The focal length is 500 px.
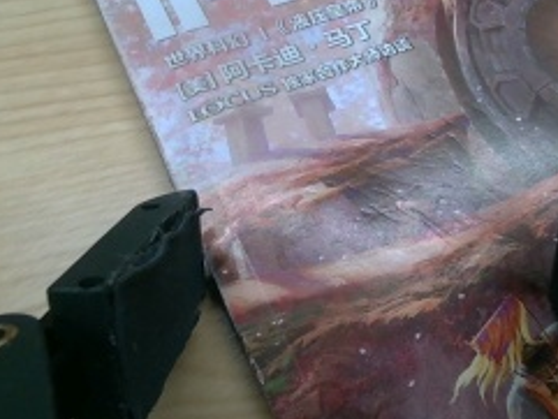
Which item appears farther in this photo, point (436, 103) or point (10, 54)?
point (10, 54)

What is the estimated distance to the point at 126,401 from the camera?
69mm

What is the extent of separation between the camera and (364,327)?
0.297 ft

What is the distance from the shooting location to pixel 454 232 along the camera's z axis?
0.097 m

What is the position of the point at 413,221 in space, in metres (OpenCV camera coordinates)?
(0.027, 0.002, 0.099)

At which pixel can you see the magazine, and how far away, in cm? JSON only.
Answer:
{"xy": [441, 149], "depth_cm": 10.8}

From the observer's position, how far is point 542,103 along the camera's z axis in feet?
0.381

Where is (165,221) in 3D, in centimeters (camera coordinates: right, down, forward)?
(-1.8, 0.2, 8.2)

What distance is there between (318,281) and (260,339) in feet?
0.049

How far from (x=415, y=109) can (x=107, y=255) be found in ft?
0.247

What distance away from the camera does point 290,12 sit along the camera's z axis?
5.16 inches

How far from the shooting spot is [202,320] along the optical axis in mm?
100

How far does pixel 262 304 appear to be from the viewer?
9.3 centimetres

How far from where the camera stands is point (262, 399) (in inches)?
3.84

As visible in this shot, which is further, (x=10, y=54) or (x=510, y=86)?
(x=10, y=54)

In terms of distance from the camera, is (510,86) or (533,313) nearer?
(533,313)

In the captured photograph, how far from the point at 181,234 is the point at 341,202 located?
34 millimetres

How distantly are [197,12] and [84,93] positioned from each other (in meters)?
0.039
